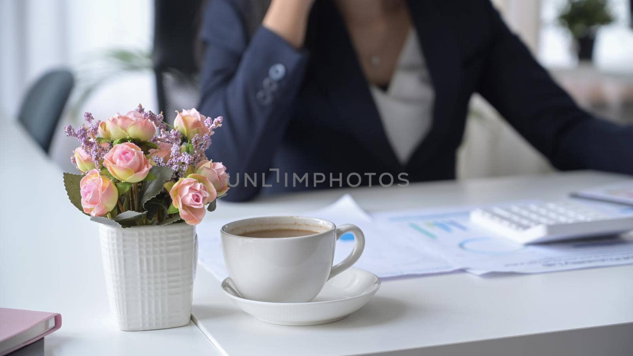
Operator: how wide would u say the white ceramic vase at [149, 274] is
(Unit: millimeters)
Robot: About 95 millimeters across.
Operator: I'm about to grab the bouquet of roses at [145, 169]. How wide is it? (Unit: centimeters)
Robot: I'd estimate 14.5 centimeters.
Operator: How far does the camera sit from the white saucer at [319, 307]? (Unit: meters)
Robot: Maybe 0.852 meters.
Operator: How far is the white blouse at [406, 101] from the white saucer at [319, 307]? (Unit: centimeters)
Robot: Estimated: 109.4 centimeters.
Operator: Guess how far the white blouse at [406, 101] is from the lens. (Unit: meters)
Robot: The white blouse at [406, 101] sits about 1.897 meters away.
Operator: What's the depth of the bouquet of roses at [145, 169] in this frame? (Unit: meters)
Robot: I'd estimate 0.826 meters.
